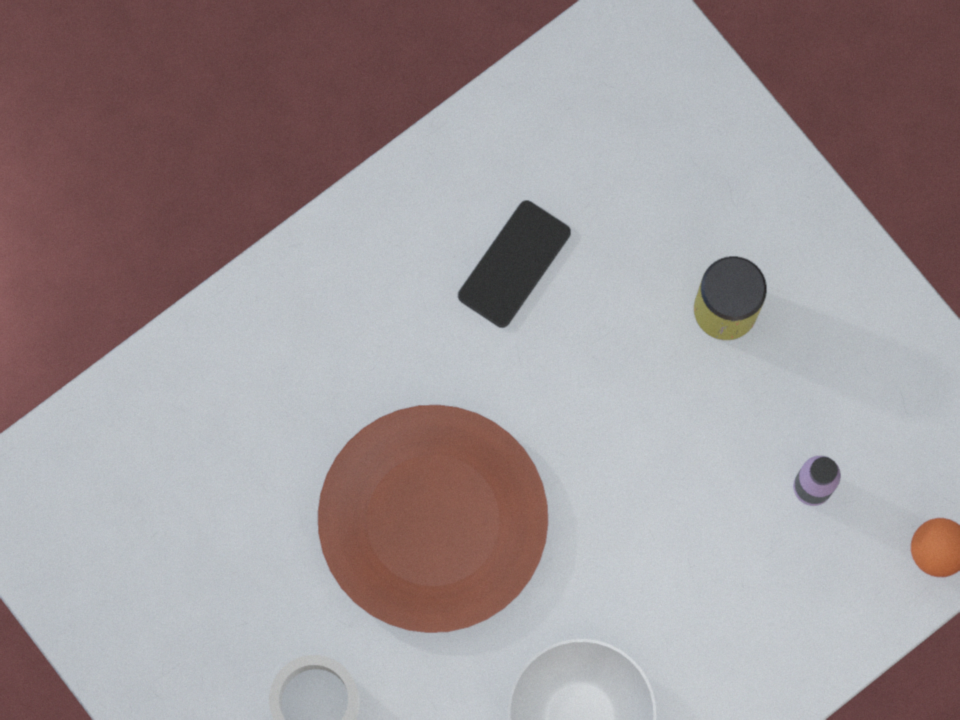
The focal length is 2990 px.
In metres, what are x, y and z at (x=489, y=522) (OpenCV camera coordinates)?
(0.011, 0.183, 3.358)

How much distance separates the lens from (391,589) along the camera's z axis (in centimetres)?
333.6

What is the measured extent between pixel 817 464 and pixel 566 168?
466 mm

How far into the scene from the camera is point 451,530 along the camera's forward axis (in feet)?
11.009

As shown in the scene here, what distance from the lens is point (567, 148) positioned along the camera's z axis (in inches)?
135.99

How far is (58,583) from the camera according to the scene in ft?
10.972

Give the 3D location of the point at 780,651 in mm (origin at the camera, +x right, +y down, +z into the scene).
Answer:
(335, 325, 3333)

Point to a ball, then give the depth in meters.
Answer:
[937,547], 3.293 meters

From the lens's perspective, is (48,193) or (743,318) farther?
(48,193)

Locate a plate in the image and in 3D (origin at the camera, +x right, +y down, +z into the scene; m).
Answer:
(432, 518), at (-0.053, 0.178, 3.358)

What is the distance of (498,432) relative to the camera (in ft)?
11.037

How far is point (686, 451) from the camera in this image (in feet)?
11.090

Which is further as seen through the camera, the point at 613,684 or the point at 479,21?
the point at 479,21

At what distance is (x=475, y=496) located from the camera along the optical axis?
3364 mm

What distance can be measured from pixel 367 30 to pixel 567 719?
1.411 meters

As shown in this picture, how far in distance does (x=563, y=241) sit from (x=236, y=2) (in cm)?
113.7

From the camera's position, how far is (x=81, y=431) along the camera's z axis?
3381 mm

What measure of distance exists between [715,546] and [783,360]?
9.01 inches
